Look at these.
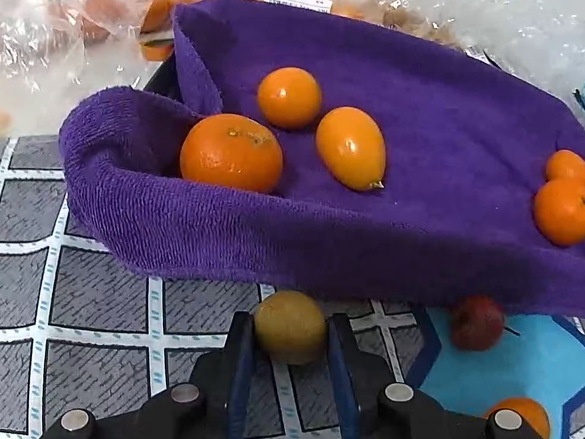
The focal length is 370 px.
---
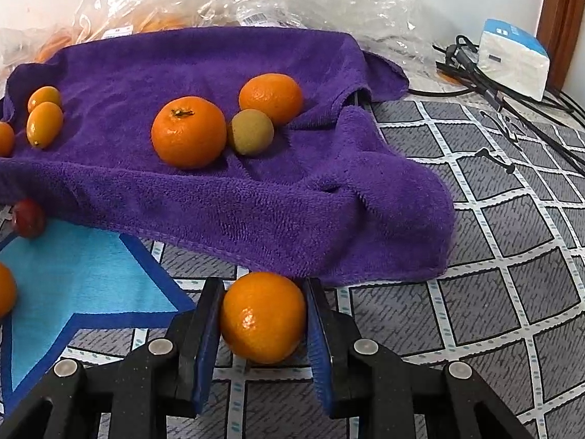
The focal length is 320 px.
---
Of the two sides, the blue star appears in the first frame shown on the right.
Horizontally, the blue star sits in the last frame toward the left.
